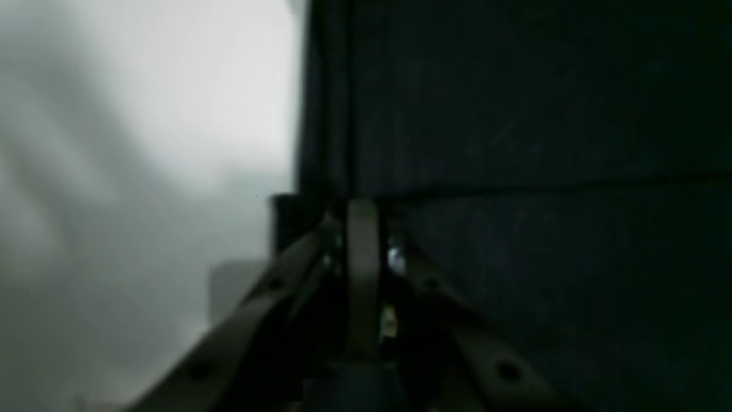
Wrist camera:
* **pixel (208, 282) z distance from camera:** 16.5 centimetres.
* **pixel (317, 8) z distance from camera:** 15.0 centimetres.
* **pixel (67, 372) z distance from camera:** 18.3 centimetres.
* **pixel (610, 124) z distance from camera:** 12.9 centimetres.
* **pixel (430, 191) z distance from camera:** 13.6 centimetres.
* **pixel (314, 146) z distance from camera:** 14.6 centimetres.
* **distance from camera to pixel (417, 37):** 13.5 centimetres.
* **direct distance pixel (314, 146)–pixel (67, 372):** 17.1 centimetres.
